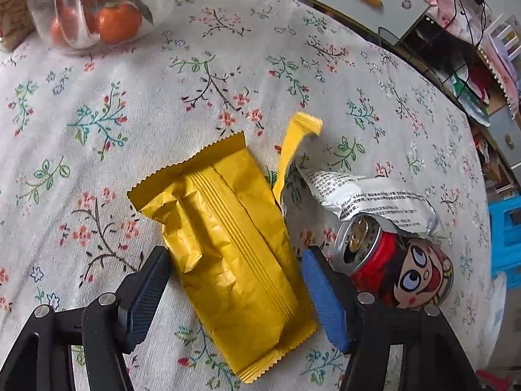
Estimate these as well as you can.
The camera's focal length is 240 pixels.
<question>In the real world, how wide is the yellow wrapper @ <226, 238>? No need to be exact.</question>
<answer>Approx. 56 millimetres.</answer>
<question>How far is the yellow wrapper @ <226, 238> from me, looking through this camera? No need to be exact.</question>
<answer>Approx. 106 millimetres.</answer>
